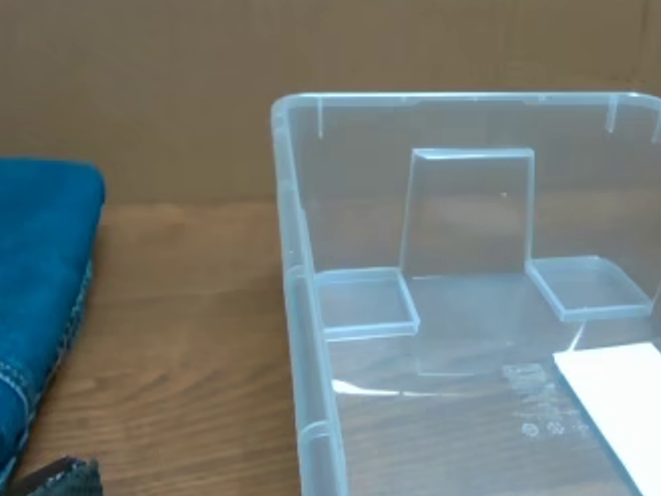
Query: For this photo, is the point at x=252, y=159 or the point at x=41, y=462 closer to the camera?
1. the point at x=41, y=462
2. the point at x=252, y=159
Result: 1. the point at x=41, y=462
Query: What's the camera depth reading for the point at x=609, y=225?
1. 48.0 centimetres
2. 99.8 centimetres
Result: 1. 48.0 centimetres
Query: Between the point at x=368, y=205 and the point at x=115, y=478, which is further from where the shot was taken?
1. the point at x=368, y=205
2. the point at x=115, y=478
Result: 1. the point at x=368, y=205
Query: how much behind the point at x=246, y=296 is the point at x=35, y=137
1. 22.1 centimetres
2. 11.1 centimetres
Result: 2. 11.1 centimetres
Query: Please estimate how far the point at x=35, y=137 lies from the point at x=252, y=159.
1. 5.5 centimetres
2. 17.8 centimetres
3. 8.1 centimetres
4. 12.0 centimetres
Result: 2. 17.8 centimetres
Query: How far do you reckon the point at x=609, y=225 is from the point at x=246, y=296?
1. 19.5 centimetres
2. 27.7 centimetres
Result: 2. 27.7 centimetres
